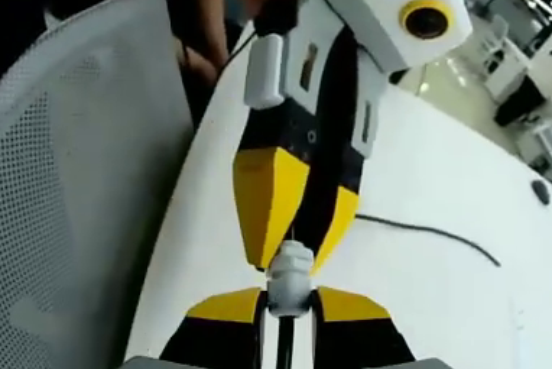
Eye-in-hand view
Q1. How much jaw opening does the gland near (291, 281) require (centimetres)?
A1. 1.8 centimetres

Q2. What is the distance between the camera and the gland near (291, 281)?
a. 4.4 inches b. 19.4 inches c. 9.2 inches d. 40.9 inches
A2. a. 4.4 inches

